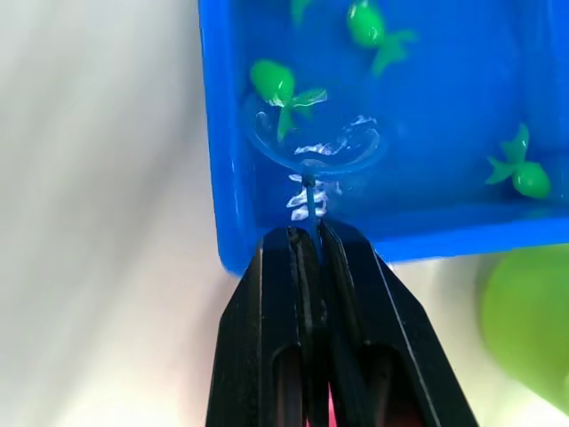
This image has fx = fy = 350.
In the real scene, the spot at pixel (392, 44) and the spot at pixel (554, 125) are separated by 10 cm, point to point.
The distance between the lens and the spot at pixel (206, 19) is 12 cm.
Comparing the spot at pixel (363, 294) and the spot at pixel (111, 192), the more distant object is the spot at pixel (111, 192).
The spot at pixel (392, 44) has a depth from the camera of 18 cm.
